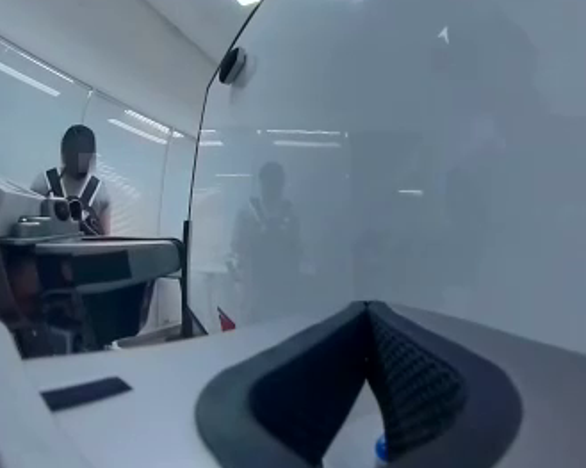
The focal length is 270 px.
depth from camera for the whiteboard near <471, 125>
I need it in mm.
Around 135 millimetres.
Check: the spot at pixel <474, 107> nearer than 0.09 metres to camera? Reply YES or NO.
NO.
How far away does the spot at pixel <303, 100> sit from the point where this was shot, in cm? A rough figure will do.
Around 33 centimetres.
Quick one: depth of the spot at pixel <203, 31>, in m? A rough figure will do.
Around 2.65 metres.
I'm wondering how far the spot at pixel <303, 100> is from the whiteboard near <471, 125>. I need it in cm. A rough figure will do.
Around 24 centimetres.
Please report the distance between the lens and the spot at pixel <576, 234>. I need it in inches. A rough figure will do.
Around 3 inches.
